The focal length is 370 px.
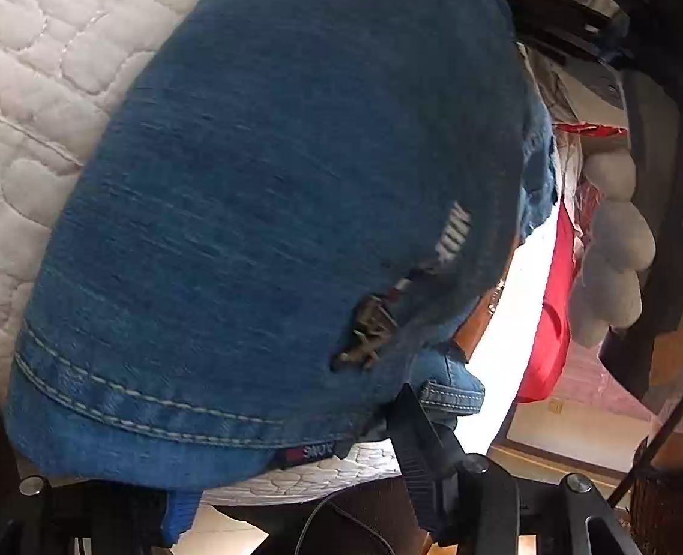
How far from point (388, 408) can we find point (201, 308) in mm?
74

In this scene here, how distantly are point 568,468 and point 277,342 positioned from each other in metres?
3.101

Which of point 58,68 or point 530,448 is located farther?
point 530,448

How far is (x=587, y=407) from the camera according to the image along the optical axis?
2.168m

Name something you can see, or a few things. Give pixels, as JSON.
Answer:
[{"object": "folded blue jeans", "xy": [297, 191]}]

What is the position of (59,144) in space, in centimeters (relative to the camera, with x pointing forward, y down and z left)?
(7.0, -3.6, 7.1)

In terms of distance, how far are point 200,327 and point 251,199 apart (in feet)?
0.080

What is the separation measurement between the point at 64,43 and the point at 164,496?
0.116 metres

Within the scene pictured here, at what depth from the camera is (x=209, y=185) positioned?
0.196 feet

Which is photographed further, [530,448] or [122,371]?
[530,448]

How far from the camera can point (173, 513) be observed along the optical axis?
0.066m

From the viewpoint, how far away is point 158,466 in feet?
0.204

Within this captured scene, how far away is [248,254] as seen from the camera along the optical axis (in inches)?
2.51

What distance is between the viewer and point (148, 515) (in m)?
0.061

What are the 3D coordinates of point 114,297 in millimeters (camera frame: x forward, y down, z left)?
(56, 3, 39)

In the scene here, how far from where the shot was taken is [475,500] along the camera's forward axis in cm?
7.2

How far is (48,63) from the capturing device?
60mm

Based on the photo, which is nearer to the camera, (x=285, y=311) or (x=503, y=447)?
(x=285, y=311)
